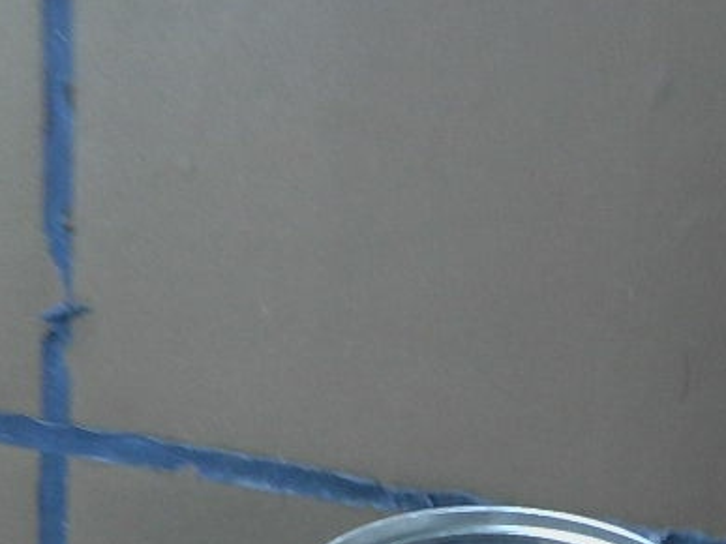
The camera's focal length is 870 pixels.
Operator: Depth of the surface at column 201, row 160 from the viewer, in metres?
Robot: Roughly 0.25 metres.
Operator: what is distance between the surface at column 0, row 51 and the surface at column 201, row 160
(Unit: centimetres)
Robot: Roughly 7 centimetres.
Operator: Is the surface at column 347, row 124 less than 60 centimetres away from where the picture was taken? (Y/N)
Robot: Y.
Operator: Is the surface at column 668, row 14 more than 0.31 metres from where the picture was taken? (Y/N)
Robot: N.
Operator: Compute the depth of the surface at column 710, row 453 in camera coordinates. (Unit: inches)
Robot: Roughly 8 inches.
